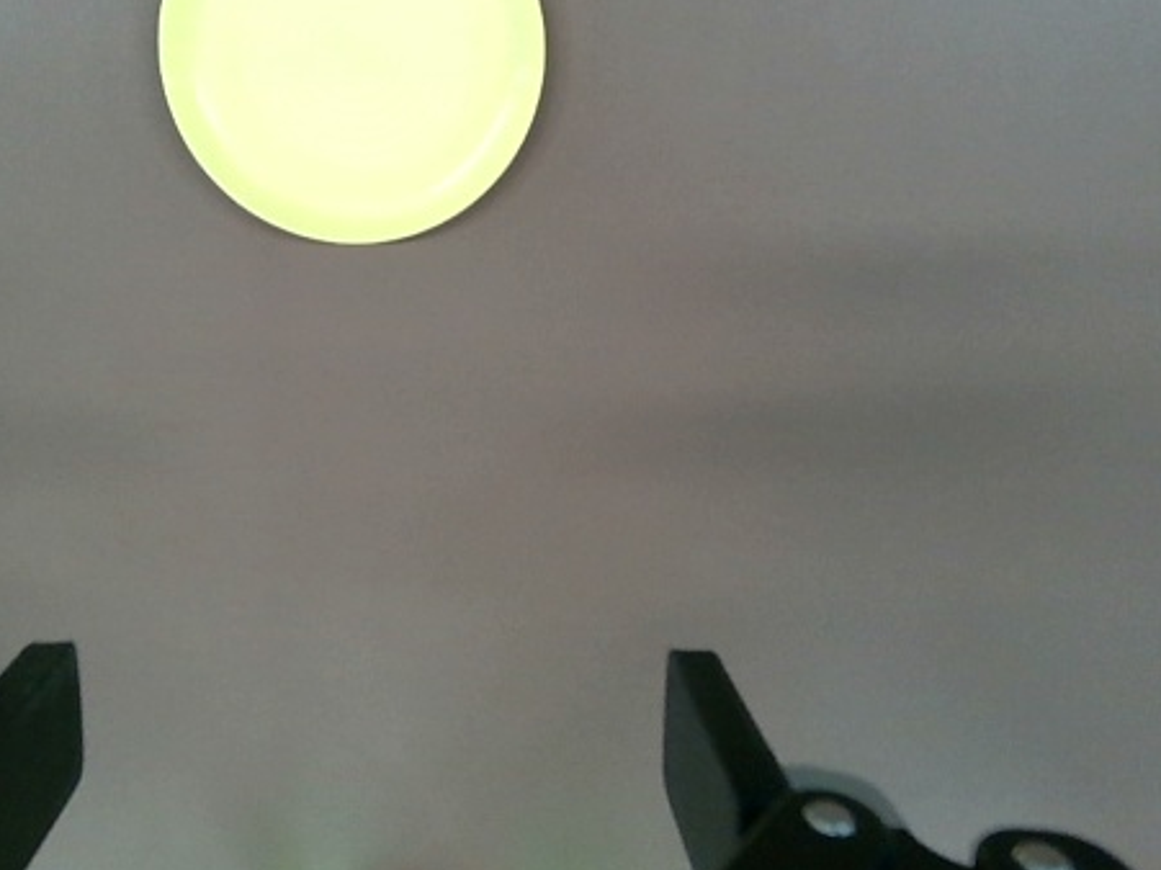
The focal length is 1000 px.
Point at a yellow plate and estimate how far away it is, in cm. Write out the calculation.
Pixel: (353, 42)
Edges: (158, 45), (544, 45)
Span in pixels = 544 - 158 = 386 px
Actual span ≈ 18.7 cm
Depth = focal length · actual span / span in pixels = 1000 · 18.7 / 386 = 48.4 cm
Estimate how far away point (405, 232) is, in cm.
50.6
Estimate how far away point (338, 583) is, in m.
0.56
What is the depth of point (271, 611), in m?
0.56
